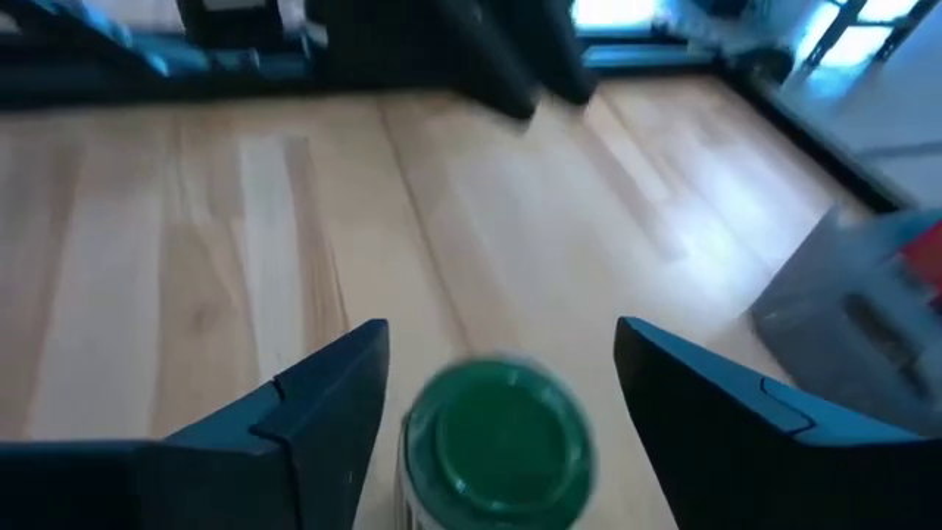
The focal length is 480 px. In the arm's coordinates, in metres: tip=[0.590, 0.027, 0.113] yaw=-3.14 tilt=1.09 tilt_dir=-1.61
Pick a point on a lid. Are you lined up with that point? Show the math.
Lid: pixel (499, 433)
Spot straight below the gripper: (505, 373)
Error right in the picture ≈ -0.002 m
Error up in the picture ≈ -0.016 m
Picture right, in the arm's axes = (cos(yaw), sin(yaw)) = (cos(-3.14), sin(-3.14)) = (-1.000, -0.002)
Picture up, in the arm's axes = (-sin(yaw), cos(yaw)) = (0.002, -1.000)
Move = error right · picture right + error up · picture up = -0.002 · (-1.000, -0.002) + (-0.016) · (0.002, -1.000) = (0.002, 0.016) m
Goal = tip + move = (0.590, 0.027) + (0.002, 0.016) = (0.592, 0.043) m
Length of the move = √(0.002² + 0.016²) = 0.016 m
Lined up (within 0.02 m)? 0.016 < 0.02, so yes
